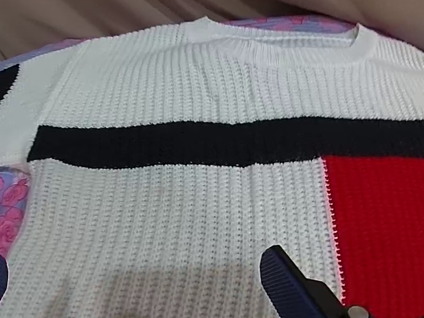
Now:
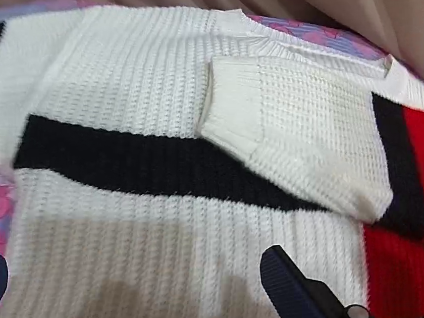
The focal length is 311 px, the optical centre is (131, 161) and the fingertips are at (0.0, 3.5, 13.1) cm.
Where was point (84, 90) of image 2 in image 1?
[78, 103]
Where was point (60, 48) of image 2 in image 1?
[60, 76]
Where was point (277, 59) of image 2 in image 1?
[241, 51]
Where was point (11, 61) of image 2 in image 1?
[24, 91]
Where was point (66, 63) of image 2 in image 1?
[64, 86]
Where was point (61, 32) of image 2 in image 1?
[60, 64]
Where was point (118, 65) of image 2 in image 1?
[103, 80]
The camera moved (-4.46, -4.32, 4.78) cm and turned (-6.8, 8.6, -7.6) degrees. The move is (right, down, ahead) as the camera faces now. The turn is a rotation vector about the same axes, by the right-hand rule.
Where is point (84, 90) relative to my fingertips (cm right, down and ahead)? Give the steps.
In image 1: (78, 103)
Lens distortion: small
Corrected for the turn = (78, 103) rotated by (6.8, -8.6, 7.6) degrees = (37, 51)
Shift in x = 37 − 84 = -47 px
Pixels from centre = 37 − 131 = -94 px
Depth = (focal length × move right − pixels from centre × move ahead) / shift = (311 × (-4.46) − (-94) × 4.78) / (-47) = (-1387.06 − (-449.32)) / (-47) = -937.74 / (-47) = 20.0 cm
Right of the camera ≈ -3.1 cm
Down from the camera ≈ -4.7 cm
From the fingertips = (right, down, depth) − fingertips = (-3.1, -4.7, 20.0) − (0.0, 3.5, 13.1) = (-3.1, -8.2, 6.9) cm
If I closed now, would that point be between the fingertips? no
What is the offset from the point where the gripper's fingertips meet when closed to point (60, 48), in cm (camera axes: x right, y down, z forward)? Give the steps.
In image 1: (60, 76)
Lens distortion: noticeable, but triangulation still works here
Corrected for the turn = (60, 76) rotated by (6.8, -8.6, 7.6) degrees = (20, 17)
Shift in x = 20 − 60 = -40 px
Pixels from centre = 20 − 131 = -111 px
Depth = (focal length × move right − pixels from centre × move ahead) / shift = (311 × (-4.46) − (-111) × 4.78) / (-40) = (-1387.06 − (-530.58)) / (-40) = -856.48 / (-40) = 21.4 cm
Right of the camera ≈ -5.2 cm
Down from the camera ≈ -8.4 cm
From the fingertips = (right, down, depth) − fingertips = (-5.2, -8.4, 21.4) − (0.0, 3.5, 13.1) = (-5.2, -11.9, 8.3) cm
If I closed now, would that point be between the fingertips? no
